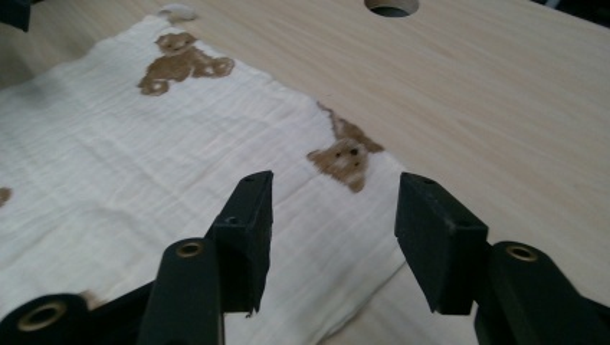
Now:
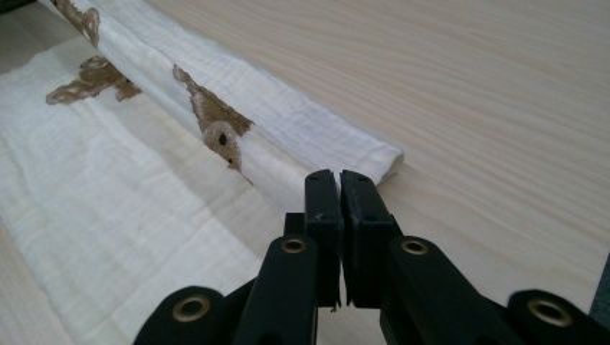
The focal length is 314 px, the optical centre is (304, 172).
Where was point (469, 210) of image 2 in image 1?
out of view
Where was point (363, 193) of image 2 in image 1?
on the gripper
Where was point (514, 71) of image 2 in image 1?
[504, 196]
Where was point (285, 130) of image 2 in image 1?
hidden
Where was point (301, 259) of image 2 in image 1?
on the gripper
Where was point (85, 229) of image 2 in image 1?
out of view
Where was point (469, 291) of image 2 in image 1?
on the gripper
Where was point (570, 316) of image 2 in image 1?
on the gripper
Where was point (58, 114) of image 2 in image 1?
out of view
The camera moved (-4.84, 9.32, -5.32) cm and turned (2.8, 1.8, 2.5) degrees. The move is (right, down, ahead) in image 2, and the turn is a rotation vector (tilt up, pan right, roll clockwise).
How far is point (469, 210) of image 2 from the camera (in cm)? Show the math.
Match in image 1: out of view, so can't triangulate
Depth ≈ 16.8 cm
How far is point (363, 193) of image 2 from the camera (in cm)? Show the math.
Match in image 1: it moves with the camera, so can't triangulate
Depth ≈ 8.7 cm
